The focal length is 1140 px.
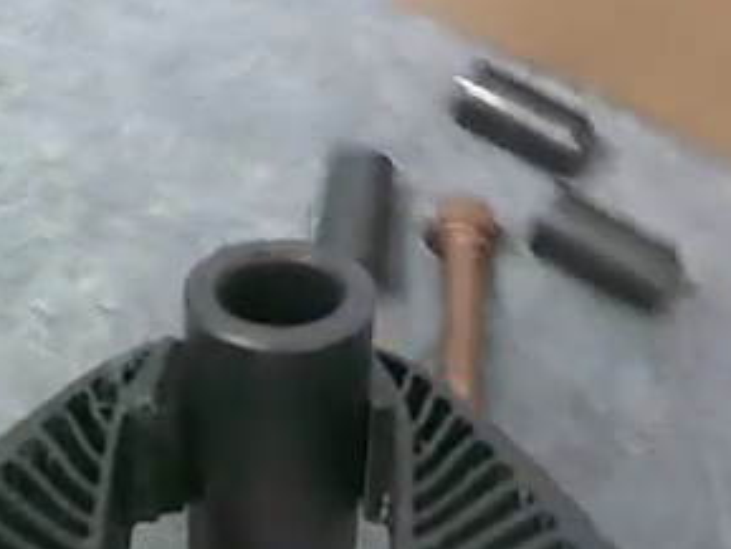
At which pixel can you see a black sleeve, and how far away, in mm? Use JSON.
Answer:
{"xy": [276, 522], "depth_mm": 125}

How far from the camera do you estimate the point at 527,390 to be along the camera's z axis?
0.899ft

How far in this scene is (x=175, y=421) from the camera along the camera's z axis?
0.398ft

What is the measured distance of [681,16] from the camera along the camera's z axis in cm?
28.2

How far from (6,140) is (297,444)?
0.21 meters

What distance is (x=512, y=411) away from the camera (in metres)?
0.27

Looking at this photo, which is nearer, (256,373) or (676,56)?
(256,373)

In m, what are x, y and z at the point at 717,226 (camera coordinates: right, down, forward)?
(0.091, -0.013, 0.300)

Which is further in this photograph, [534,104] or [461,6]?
[461,6]

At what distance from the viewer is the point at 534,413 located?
271 mm

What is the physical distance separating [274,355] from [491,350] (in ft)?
0.57

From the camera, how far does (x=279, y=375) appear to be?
112 millimetres

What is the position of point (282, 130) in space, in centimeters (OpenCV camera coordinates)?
(-2.3, -3.9, 30.9)

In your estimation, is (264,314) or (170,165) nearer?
(264,314)

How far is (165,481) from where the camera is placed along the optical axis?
12.2cm

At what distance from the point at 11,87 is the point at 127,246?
0.06 m

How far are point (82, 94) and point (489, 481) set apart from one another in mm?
234

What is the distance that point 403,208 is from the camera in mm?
298
